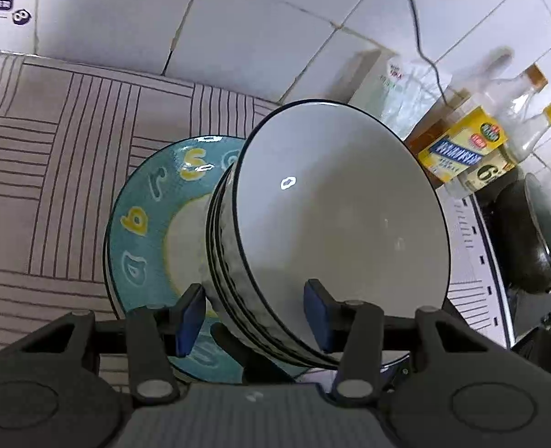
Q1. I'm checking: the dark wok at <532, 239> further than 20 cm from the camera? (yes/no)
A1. yes

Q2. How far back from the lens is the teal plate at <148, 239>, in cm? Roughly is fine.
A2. 22 cm

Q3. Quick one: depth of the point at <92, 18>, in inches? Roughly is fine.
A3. 9 in

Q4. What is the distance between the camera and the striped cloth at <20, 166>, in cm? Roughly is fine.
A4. 21 cm

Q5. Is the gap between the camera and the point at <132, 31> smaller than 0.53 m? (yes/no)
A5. yes

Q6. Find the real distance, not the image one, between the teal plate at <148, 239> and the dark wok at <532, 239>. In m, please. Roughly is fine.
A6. 0.62 m

